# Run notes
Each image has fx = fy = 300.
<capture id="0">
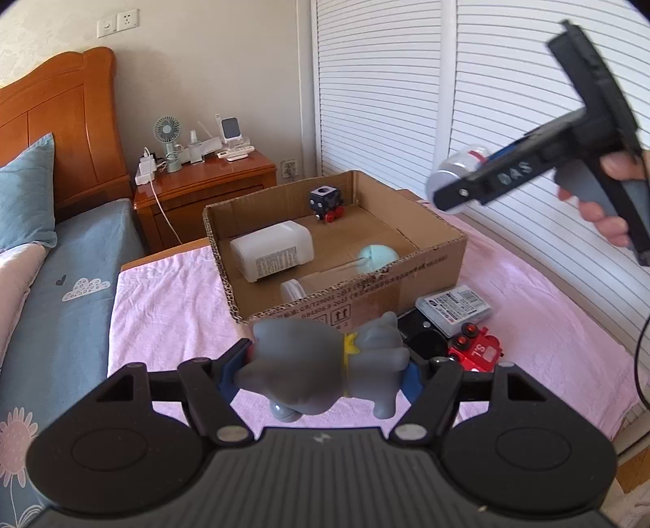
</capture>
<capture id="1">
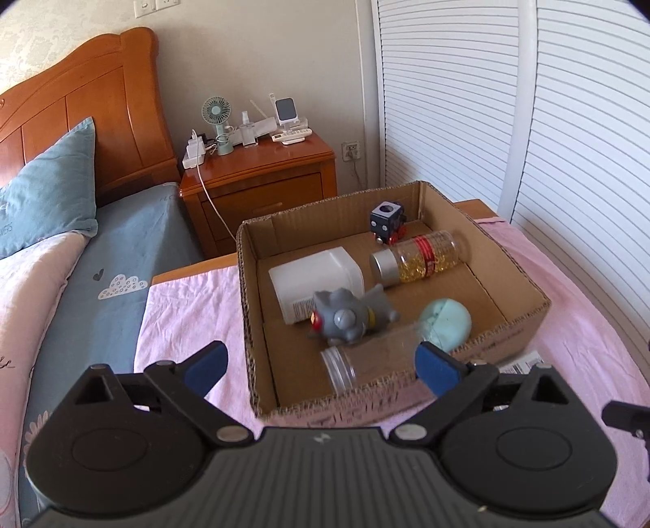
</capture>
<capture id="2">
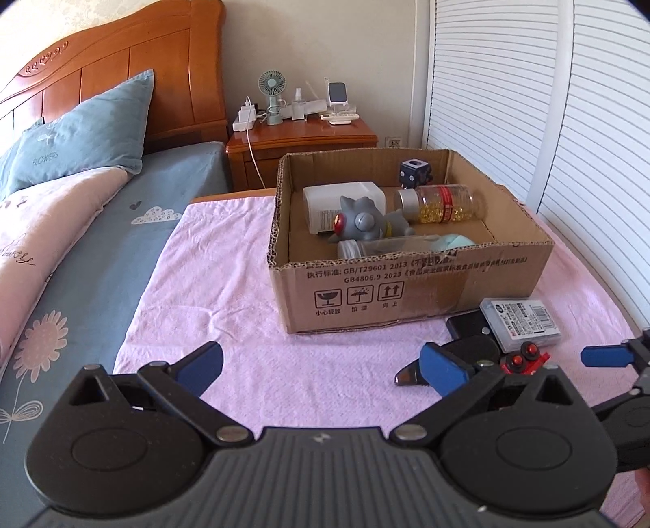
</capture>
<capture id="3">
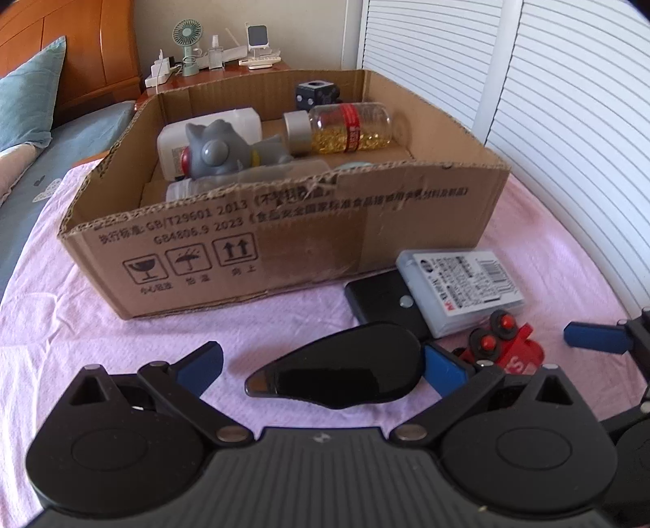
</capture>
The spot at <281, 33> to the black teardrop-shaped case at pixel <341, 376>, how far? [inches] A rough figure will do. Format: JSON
{"answer_in": 49}
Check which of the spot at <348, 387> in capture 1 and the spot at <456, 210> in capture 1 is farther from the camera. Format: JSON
{"answer": "spot at <456, 210> in capture 1"}
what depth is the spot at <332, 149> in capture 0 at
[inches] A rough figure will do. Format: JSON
{"answer_in": 49}
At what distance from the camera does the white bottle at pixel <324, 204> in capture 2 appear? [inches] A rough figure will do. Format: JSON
{"answer_in": 12}
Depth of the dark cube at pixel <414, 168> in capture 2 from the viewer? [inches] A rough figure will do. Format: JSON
{"answer_in": 14}
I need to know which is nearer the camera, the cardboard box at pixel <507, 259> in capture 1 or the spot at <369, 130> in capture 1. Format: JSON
{"answer": "cardboard box at pixel <507, 259> in capture 1"}
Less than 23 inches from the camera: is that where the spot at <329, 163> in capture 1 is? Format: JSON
{"answer": false}
